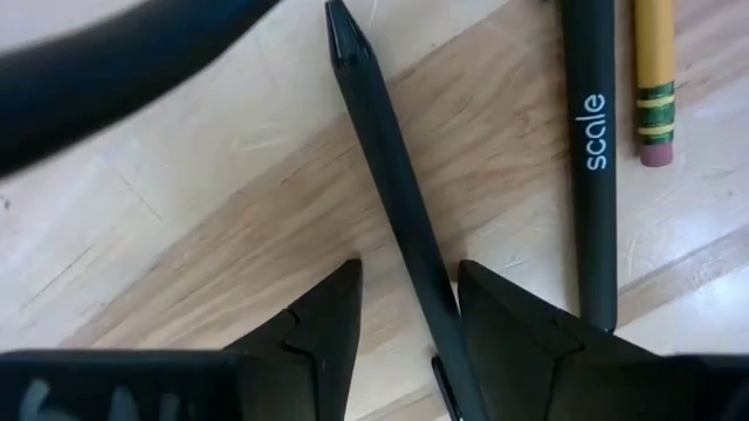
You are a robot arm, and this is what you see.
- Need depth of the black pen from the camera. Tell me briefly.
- The black pen sits about 9.4 cm away.
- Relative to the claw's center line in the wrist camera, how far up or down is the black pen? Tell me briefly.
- I'd say 2.4 cm up.
